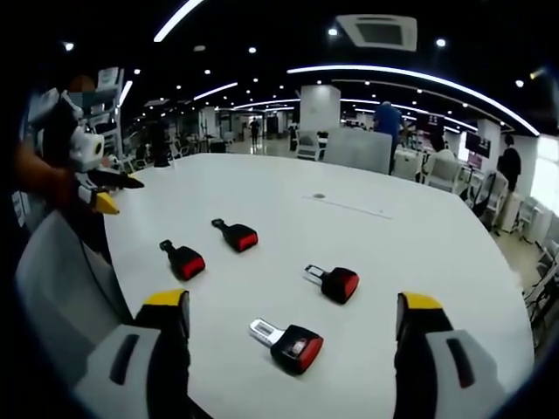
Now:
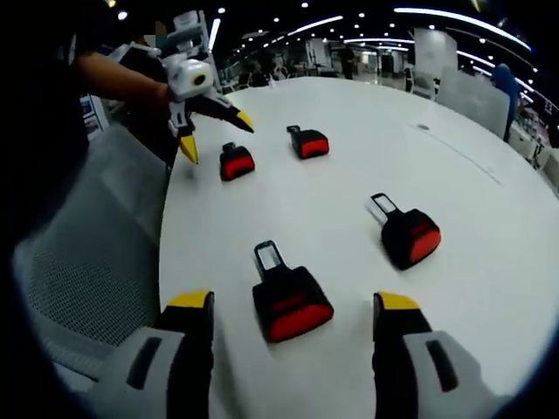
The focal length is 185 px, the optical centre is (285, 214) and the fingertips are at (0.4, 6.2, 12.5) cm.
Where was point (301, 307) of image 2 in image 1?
[307, 344]
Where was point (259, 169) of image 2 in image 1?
[208, 267]
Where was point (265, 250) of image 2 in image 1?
[258, 325]
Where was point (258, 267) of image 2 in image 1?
[259, 338]
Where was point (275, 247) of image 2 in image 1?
[263, 320]
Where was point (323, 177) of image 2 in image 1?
[262, 263]
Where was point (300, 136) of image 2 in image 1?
[229, 231]
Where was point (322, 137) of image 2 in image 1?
[251, 231]
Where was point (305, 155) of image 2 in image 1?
[241, 249]
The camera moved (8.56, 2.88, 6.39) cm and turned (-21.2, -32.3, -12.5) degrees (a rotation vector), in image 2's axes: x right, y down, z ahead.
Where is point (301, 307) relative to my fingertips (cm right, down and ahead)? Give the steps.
Match in image 1: (307, 344)
Lens distortion: too large to triangulate
Estimated depth ≈ 10.7 cm
Right of the camera ≈ 1.0 cm
Down from the camera ≈ 5.9 cm
From the fingertips = (right, down, depth) − fingertips = (1.0, 5.9, 10.7) − (0.4, 6.2, 12.5) = (0.6, -0.3, -1.8) cm
If I closed now, would that point be between the fingertips? yes
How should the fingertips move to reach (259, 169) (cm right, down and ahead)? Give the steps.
Match in image 1: (208, 267)
Lens distortion: too large to triangulate
Estimated depth ≈ 28.1 cm
Right of the camera ≈ -4.1 cm
Down from the camera ≈ -7.1 cm
From the fingertips = (right, down, depth) − fingertips = (-4.1, -7.1, 28.1) − (0.4, 6.2, 12.5) = (-4.5, -13.3, 15.6) cm
If I closed now, would that point be between the fingertips? no
